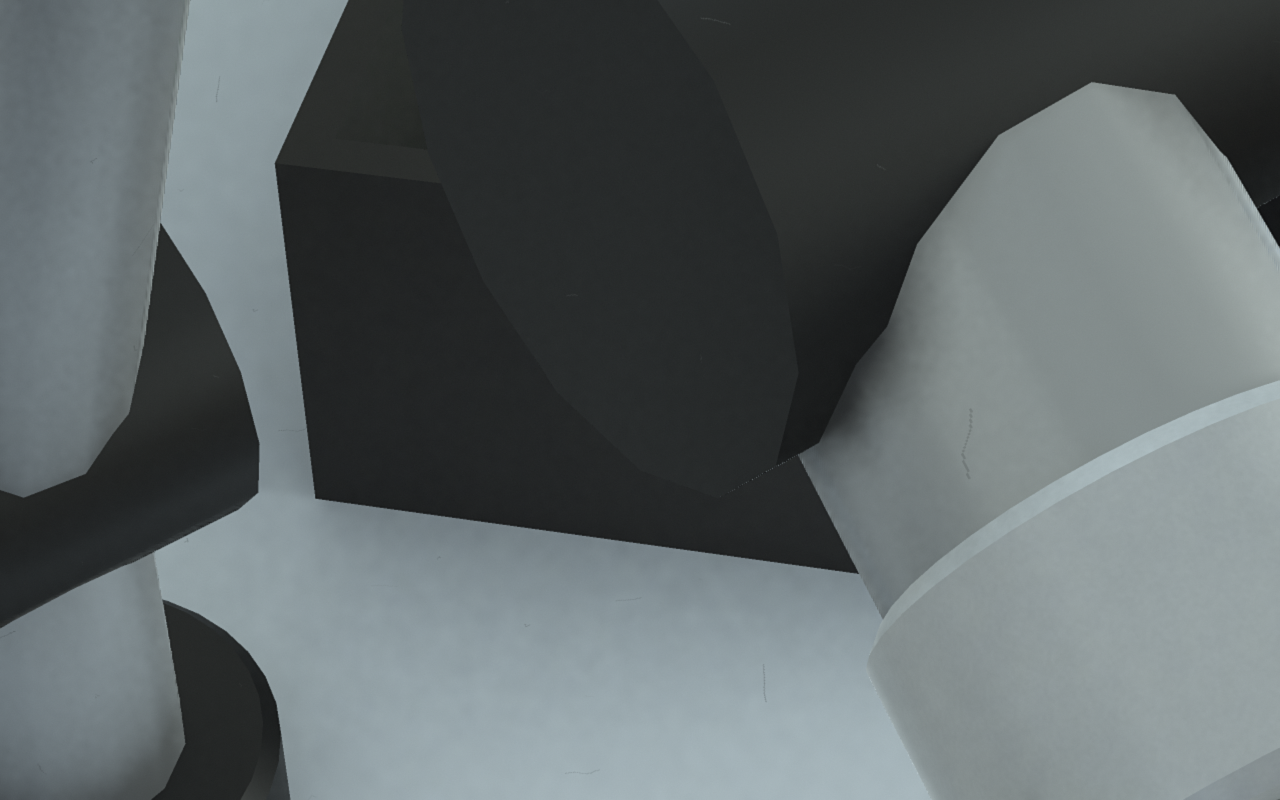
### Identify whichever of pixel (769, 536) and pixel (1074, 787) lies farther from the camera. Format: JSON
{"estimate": "pixel (769, 536)"}

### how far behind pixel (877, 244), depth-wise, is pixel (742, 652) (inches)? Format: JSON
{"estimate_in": 19.0}

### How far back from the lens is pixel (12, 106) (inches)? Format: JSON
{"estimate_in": 22.1}

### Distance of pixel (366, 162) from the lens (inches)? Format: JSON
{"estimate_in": 32.5}

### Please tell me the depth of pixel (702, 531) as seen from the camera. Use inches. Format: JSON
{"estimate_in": 34.9}

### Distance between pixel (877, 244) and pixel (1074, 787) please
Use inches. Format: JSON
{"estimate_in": 2.6}

